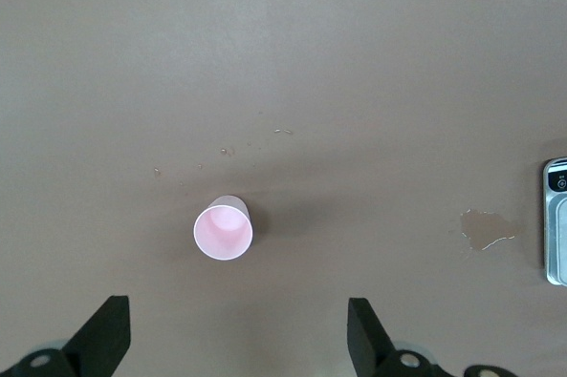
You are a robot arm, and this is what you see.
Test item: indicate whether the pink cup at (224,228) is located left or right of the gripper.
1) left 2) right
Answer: 1) left
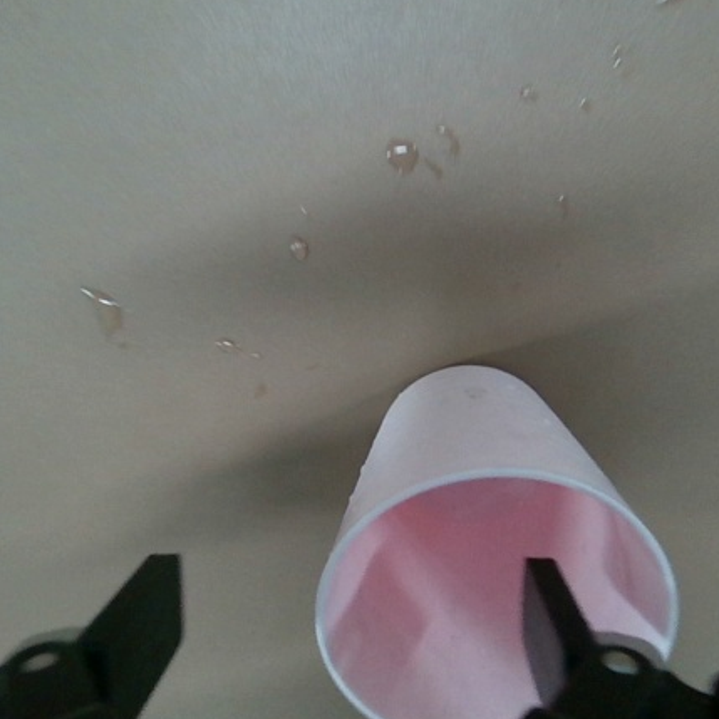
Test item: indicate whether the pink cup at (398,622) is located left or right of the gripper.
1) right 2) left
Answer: 1) right
